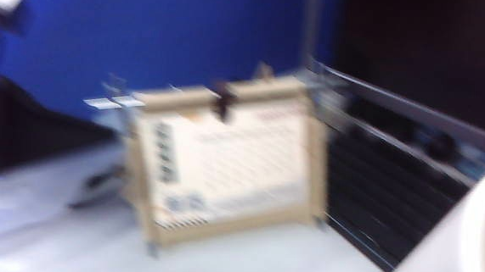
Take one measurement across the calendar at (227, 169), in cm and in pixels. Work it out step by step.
Actual span ~ 14.8 cm
Edges: (216, 94), (237, 231)
Span in pixels = sqrt((237 - 216)**2 + (231 - 94)**2) = 139 px
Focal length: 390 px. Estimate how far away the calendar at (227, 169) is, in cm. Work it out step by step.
Distance from the camera = focal length * actual span / span in pixels = 390 * 14.8 / 139 = 41.5 cm
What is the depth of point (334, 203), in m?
0.42
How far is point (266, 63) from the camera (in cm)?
69.2
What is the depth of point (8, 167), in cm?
24.5
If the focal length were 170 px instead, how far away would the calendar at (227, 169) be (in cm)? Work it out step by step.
Distance from the camera = focal length * actual span / span in pixels = 170 * 14.8 / 139 = 18.1 cm
